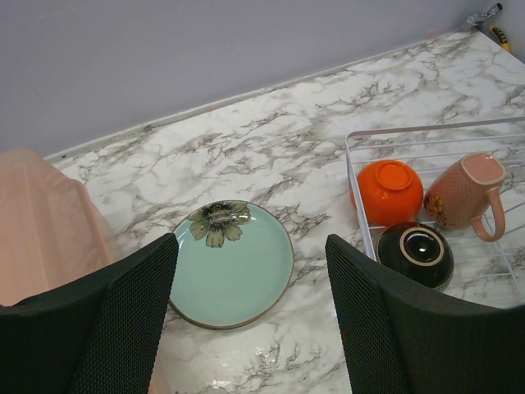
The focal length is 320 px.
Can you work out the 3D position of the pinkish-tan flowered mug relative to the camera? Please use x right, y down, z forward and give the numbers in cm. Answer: 26.1, -0.3, 42.9
